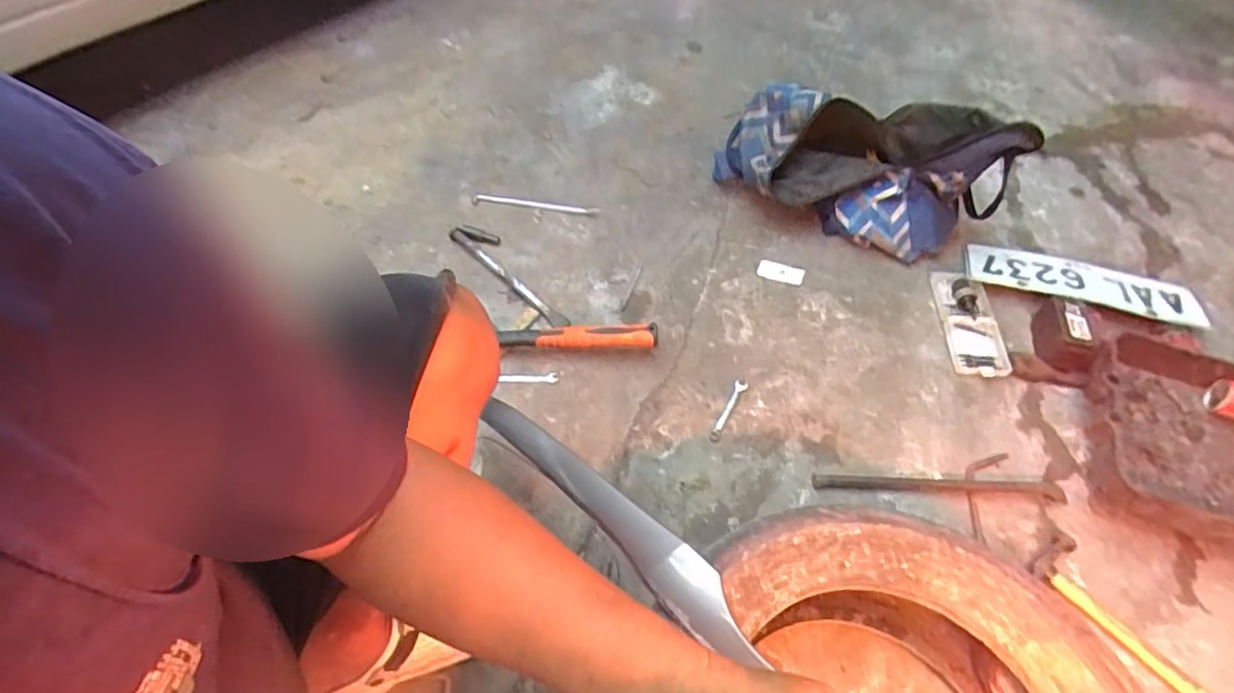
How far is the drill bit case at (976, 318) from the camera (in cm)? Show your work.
Opposite edges: (953, 272), (985, 377)
True size parallel to the image plane ≈ 19.8 cm
Apparent size = √((985 − 953)² + (377 − 272)²) = 110 px
Focal length ≈ 620 px
Depth = focal length × true size / apparent size = 620 × 19.8 / 110 = 111.6 cm
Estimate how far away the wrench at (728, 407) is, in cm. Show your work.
Opposite edges: (744, 381), (710, 441)
True size parallel to the image plane ≈ 11.1 cm
Apparent size = √((744 − 710)² + (441 − 381)²) = 69 px
Depth = focal length × true size / apparent size = 620 × 11.1 / 69 = 99.7 cm
